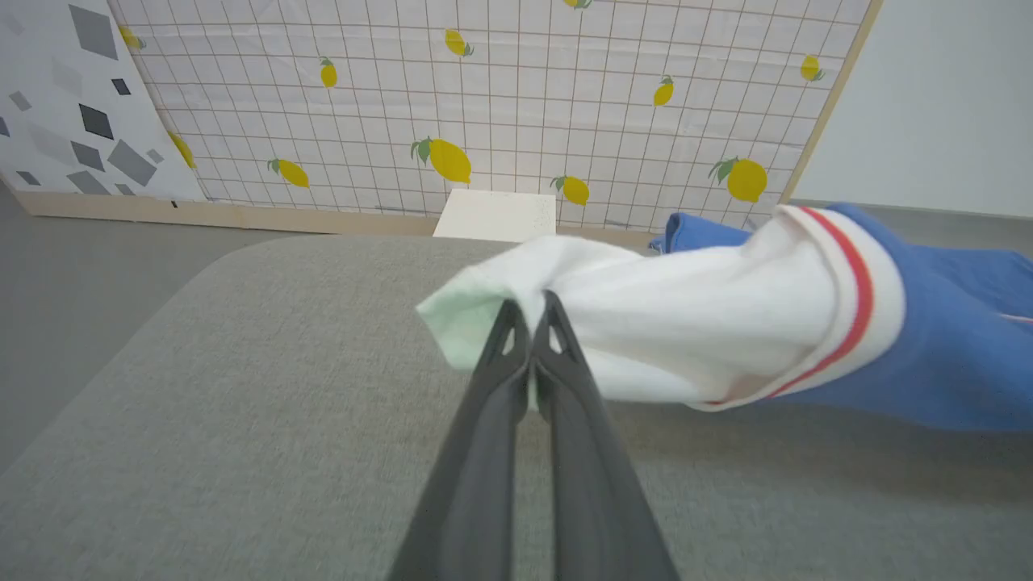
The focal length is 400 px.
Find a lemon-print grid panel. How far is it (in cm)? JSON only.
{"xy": [500, 106], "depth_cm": 67.3}
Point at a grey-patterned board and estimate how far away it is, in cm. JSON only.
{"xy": [73, 114], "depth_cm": 71.9}
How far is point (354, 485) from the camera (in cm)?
16.9
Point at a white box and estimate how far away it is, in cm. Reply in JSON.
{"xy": [494, 215], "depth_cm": 71.9}
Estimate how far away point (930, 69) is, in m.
0.73
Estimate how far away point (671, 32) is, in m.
0.59
